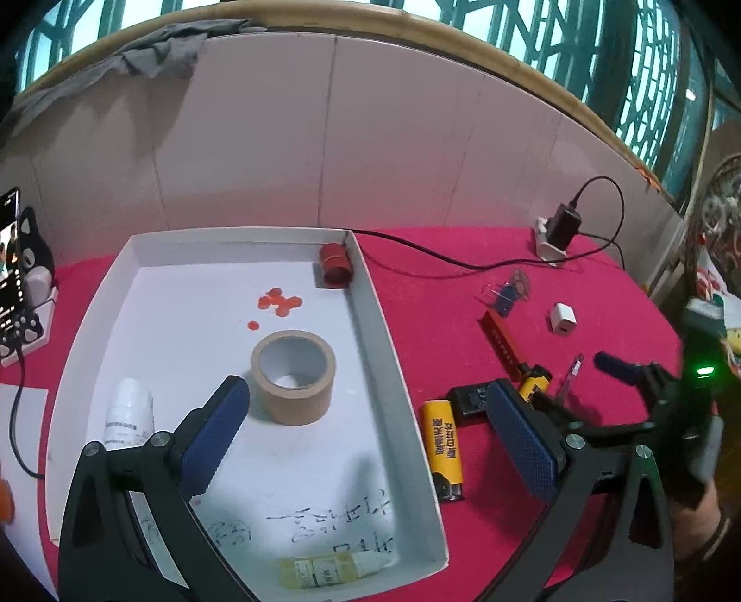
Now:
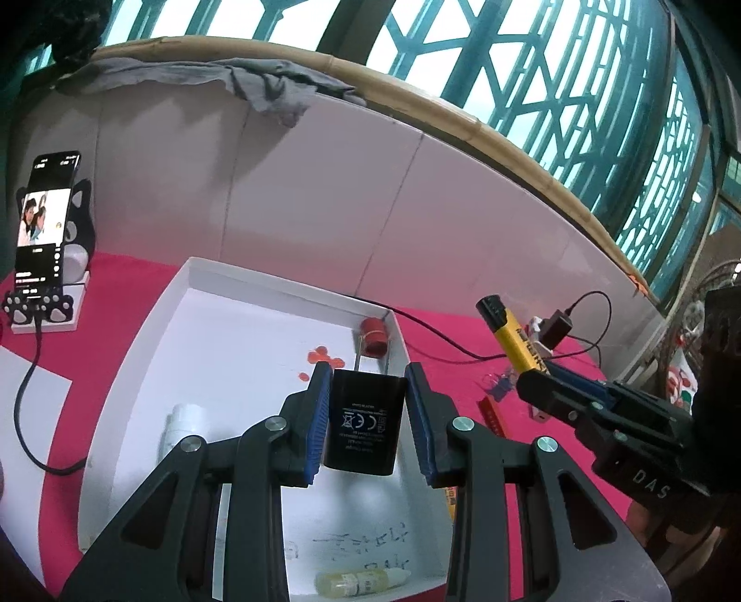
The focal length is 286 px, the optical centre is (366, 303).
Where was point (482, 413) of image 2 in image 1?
[486, 333]
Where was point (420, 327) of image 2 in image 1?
[399, 246]
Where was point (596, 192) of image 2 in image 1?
[581, 84]
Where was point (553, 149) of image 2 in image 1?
[520, 42]
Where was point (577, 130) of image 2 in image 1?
[542, 21]
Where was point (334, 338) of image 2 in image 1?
[291, 277]
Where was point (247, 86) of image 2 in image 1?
[139, 62]
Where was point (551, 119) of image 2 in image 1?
[508, 12]
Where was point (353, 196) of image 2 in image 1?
[278, 121]
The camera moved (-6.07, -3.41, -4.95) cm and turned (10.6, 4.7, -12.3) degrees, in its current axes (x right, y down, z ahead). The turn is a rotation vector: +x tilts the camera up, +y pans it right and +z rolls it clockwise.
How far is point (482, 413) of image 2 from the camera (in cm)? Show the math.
Same point in image 1: (486, 333)
Lens distortion: too large to triangulate
Depth: about 31.7 cm
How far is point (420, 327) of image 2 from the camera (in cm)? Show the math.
Same point in image 1: (399, 246)
Lens distortion: small
With the camera's turn undone = (399, 246) rotated by (-10.6, -4.7, 12.3) degrees = (381, 305)
Parallax in x = 381 - 420 = -39 px
Pixels from centre = 381 - 366 = 15 px
Depth = (focal length * move right - pixels from centre * move ahead) / parallax = (286 * (-6.07) - 15 * (-4.95)) / (-39) = (-1736.02 - (-74.25)) / (-39) = -1661.77 / (-39) = 42.6 cm
